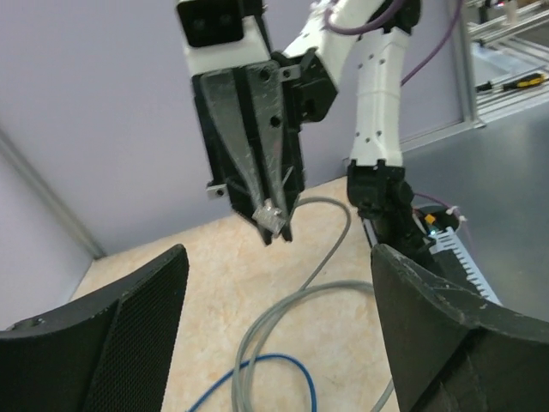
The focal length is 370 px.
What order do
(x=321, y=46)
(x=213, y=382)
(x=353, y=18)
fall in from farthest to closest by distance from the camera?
(x=213, y=382) > (x=353, y=18) > (x=321, y=46)

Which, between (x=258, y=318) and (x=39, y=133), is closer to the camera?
(x=258, y=318)

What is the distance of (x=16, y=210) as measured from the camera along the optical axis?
0.86 m

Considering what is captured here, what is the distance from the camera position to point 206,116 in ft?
0.87

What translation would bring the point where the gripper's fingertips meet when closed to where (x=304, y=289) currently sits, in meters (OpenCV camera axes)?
(0.047, 0.119, 0.465)

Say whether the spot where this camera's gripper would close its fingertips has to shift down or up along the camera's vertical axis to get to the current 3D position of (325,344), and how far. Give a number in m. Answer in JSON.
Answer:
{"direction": "down", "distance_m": 0.175}

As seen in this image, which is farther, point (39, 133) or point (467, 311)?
point (39, 133)

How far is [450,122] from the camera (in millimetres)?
842

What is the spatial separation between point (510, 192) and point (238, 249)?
517mm

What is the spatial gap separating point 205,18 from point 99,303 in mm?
210

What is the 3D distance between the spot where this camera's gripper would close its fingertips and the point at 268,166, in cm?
9.6

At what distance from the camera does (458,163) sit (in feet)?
2.39

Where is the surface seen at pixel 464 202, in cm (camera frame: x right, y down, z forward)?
(33.0, -0.7, 63.5)

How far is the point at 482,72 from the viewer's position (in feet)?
3.25

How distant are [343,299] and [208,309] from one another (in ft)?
0.83

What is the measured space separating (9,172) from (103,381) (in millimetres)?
996

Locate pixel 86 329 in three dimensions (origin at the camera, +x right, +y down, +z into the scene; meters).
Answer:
(-0.036, 0.024, 0.071)

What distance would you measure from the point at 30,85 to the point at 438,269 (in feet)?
2.91

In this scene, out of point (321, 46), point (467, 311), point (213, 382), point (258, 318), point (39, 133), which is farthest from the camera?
point (39, 133)

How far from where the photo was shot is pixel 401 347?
111 millimetres

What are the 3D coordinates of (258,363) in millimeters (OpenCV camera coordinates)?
(-23, 229, 537)

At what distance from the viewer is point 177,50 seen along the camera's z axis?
0.76 meters

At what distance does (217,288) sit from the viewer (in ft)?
2.33

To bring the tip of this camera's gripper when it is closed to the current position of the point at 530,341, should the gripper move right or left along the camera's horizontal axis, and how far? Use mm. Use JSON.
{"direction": "right", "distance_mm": 36}

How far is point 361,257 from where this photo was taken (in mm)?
627

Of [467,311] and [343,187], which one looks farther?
[343,187]

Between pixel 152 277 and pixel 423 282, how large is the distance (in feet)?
0.25
